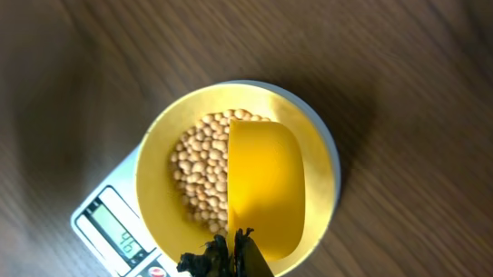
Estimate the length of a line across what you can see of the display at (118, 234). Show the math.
Physical size ≈ 5.2 cm
Opposite edges: (96, 209), (136, 254)
Size in pixels = √((136 − 96)² + (254 − 209)²) = 60 px
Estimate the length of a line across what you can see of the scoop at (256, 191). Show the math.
Physical size ≈ 3.1 cm
Opposite edges: (228, 191), (304, 191)
Size in pixels = 304 − 228 = 76 px
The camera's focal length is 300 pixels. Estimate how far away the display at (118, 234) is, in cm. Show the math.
Depth = focal length × physical size / size in pixels = 300 × 5.2 / 60 = 26.0 cm
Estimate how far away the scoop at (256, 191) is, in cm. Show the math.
Depth = focal length × physical size / size in pixels = 300 × 3.1 / 76 = 12.2 cm
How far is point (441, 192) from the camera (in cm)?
23.4
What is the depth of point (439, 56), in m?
0.228
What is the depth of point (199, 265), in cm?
8.0
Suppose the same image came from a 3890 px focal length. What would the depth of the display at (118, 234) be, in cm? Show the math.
Depth = focal length × physical size / size in pixels = 3890 × 5.2 / 60 = 337.1 cm
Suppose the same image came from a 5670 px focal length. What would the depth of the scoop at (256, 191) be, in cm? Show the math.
Depth = focal length × physical size / size in pixels = 5670 × 3.1 / 76 = 231.3 cm
